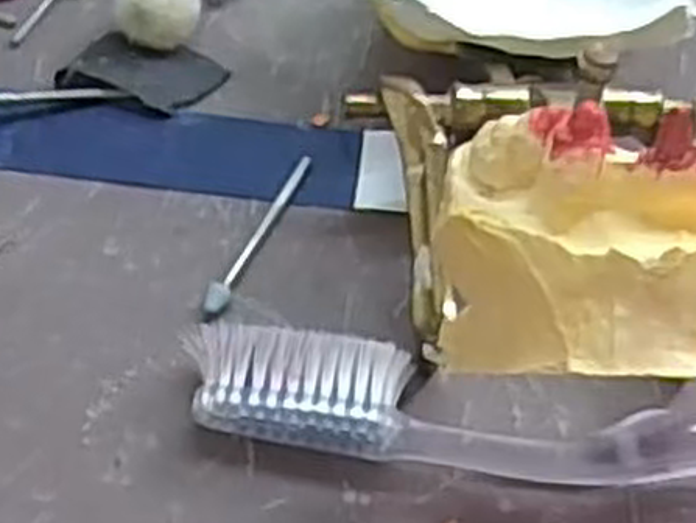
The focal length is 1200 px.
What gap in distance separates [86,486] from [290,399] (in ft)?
0.127

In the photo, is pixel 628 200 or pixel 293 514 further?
pixel 293 514

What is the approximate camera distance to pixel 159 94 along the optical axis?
25.4 cm

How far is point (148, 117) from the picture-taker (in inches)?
10.03

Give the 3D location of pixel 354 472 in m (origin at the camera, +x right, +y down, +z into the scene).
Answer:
(0.001, 0.037, 0.212)

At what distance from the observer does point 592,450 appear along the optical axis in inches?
8.46

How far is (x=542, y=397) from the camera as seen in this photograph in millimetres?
224

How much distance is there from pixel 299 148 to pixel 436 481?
78 millimetres

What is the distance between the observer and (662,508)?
0.214 m

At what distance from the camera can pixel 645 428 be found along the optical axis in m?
0.215

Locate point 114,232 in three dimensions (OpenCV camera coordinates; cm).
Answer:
(-4.7, -0.6, 23.8)

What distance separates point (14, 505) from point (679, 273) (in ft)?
0.391

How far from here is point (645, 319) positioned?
0.151 meters

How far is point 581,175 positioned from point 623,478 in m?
0.077

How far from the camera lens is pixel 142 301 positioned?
22.9cm

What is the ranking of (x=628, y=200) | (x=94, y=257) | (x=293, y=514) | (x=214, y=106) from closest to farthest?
(x=628, y=200)
(x=293, y=514)
(x=94, y=257)
(x=214, y=106)

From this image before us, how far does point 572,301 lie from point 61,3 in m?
0.165

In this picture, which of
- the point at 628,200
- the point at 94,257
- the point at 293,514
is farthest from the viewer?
the point at 94,257

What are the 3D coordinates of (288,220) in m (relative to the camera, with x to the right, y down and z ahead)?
(-0.012, -0.008, 0.242)

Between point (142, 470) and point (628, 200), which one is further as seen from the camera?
point (142, 470)

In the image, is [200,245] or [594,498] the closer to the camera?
[594,498]

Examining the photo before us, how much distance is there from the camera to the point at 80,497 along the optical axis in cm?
20.6

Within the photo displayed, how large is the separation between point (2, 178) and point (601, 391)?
126mm
